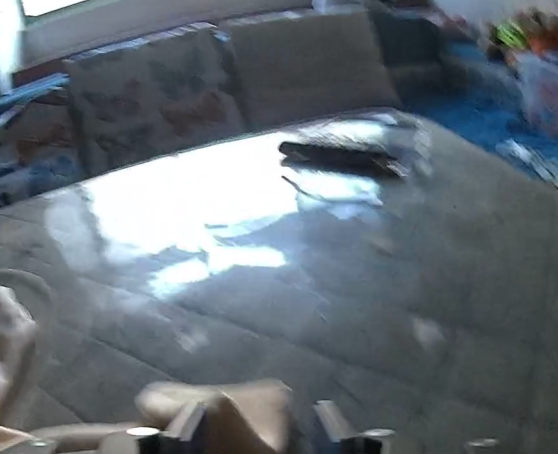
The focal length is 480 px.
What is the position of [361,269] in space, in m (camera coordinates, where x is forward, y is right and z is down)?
(0.335, 0.059, 0.029)

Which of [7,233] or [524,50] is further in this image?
[524,50]

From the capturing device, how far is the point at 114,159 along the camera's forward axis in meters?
1.72

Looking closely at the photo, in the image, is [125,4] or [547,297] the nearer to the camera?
[547,297]

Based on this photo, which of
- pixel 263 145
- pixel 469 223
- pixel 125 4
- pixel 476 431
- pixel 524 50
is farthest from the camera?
pixel 125 4

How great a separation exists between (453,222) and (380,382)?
0.604 feet

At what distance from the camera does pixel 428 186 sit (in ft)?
1.45

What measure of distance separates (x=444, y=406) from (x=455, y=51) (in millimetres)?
1989

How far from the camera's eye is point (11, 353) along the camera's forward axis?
0.29 m

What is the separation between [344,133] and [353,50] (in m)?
1.44

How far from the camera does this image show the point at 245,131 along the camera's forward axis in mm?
1841

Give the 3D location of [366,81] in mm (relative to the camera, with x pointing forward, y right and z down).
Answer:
(1840, 349, -592)

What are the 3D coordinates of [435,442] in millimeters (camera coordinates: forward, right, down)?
(200, 75, 99)

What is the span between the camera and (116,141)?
1.72m

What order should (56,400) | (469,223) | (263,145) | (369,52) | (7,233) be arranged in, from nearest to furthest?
(56,400), (469,223), (7,233), (263,145), (369,52)

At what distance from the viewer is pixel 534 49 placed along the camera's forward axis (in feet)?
4.90

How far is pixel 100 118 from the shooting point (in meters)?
1.70

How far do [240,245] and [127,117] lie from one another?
1493mm

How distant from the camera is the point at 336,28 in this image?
6.008 feet

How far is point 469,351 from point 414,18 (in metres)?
2.05

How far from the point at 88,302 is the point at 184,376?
0.13 m

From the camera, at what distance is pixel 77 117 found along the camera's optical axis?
170.5 centimetres

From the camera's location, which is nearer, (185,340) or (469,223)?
(185,340)
